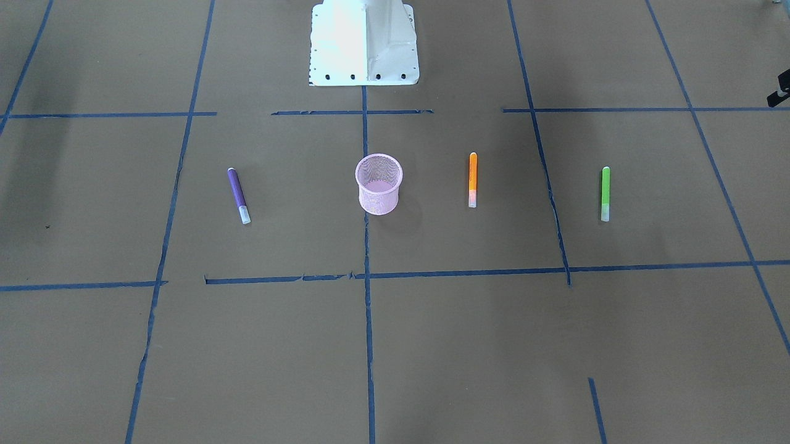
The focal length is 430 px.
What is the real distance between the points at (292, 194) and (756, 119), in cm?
112.5
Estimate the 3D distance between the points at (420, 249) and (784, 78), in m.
0.671
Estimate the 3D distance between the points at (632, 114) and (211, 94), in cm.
100.6
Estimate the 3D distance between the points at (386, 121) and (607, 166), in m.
0.511
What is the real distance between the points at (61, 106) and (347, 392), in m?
0.902
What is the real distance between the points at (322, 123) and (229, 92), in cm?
24.1
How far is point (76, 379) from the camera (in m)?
0.744
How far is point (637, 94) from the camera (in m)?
1.061
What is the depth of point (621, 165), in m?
0.965
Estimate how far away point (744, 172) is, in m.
0.974
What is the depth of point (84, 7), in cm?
109.2
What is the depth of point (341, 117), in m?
0.989
